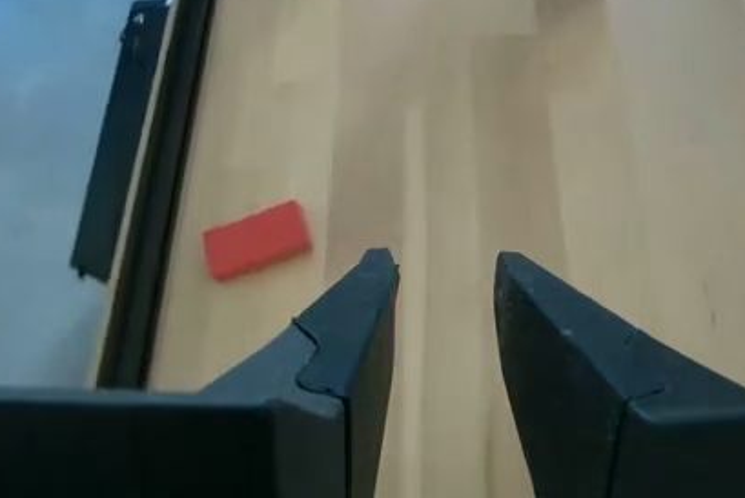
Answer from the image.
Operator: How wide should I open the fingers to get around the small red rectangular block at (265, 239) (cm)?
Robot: Something like 3.1 centimeters.
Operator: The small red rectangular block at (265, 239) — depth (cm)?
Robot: About 35.2 centimeters from the camera.
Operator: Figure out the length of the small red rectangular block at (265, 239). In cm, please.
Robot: It comes to about 6.1 centimeters.
